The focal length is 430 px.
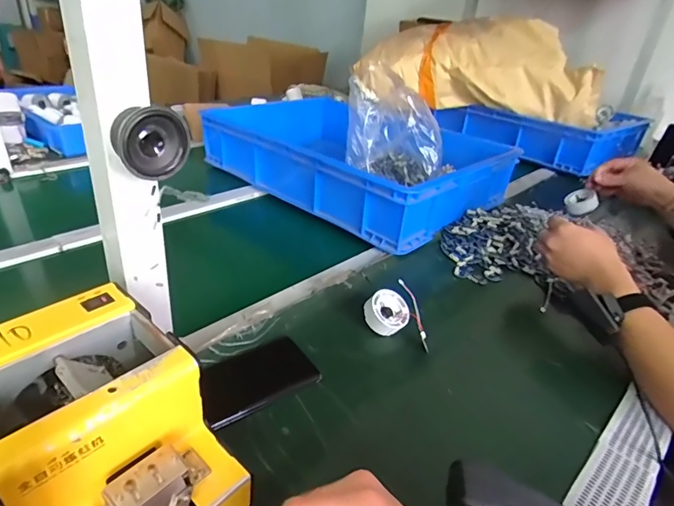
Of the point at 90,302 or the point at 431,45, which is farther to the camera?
the point at 431,45

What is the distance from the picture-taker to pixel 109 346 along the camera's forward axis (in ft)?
1.082

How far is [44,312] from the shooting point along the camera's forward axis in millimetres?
307

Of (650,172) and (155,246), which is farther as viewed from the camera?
(650,172)

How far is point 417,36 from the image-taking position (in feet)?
4.335

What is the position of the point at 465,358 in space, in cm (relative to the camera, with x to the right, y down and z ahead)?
(17.0, 14.1, 58.2)

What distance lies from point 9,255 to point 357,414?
1.848ft

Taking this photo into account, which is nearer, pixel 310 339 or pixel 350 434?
pixel 350 434

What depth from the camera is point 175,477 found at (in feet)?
0.870

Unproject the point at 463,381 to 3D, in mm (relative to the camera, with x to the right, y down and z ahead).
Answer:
(169, 171, 582)

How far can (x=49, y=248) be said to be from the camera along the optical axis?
65.8 cm

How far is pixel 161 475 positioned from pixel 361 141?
28.33 inches

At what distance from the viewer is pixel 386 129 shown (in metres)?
0.846

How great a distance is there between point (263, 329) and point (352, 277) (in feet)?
0.559

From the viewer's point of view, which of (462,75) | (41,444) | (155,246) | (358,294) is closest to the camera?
(41,444)

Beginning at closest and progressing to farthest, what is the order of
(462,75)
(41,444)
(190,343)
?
(41,444)
(190,343)
(462,75)

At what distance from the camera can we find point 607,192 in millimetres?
850

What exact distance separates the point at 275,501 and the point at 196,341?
208mm

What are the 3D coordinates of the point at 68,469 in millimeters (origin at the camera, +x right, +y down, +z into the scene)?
(-154, 125, 241)

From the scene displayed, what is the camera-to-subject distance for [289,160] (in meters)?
0.824

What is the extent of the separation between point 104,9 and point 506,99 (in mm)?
1205

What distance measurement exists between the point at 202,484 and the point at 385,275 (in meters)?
0.429

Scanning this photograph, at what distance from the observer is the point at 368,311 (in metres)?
0.554
